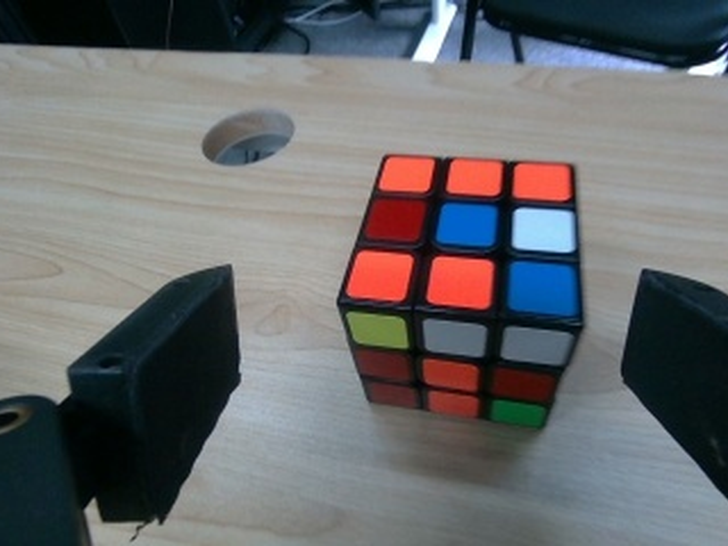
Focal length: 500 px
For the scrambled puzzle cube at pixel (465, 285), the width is 0.054 meters.
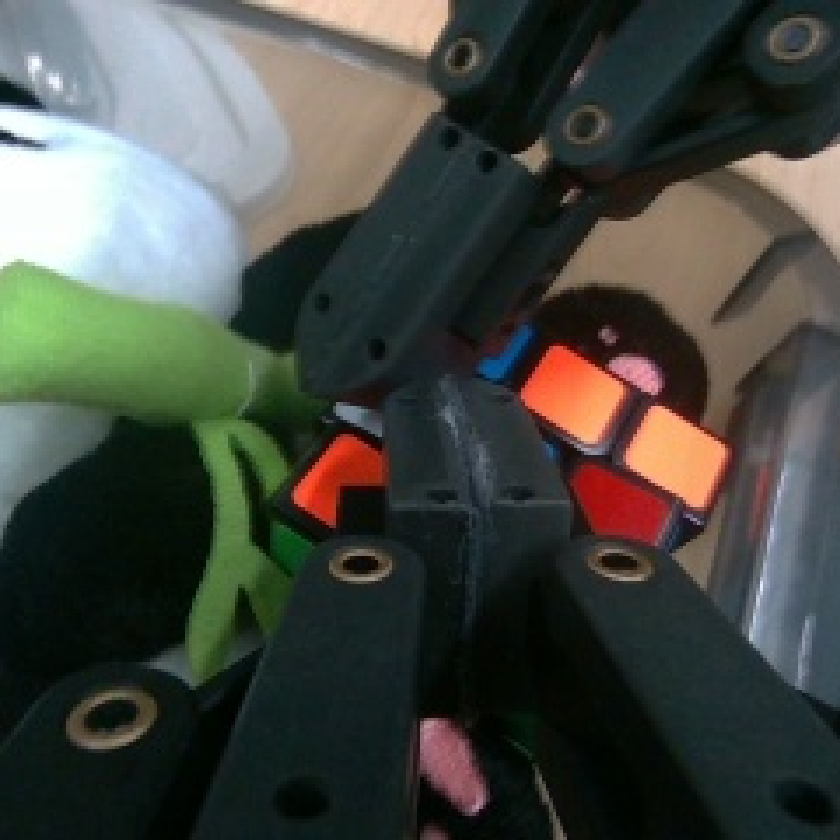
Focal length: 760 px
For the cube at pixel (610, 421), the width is 0.015 meters.
